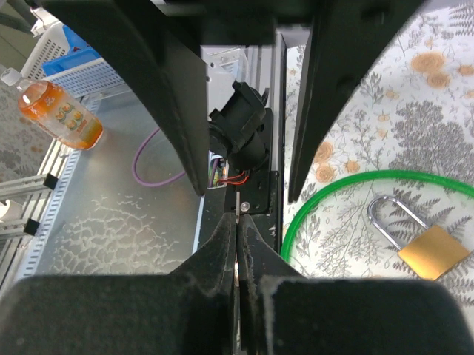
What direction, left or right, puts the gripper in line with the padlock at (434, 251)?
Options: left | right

right

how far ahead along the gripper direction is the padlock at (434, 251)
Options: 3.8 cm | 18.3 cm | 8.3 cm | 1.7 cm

8.3 cm

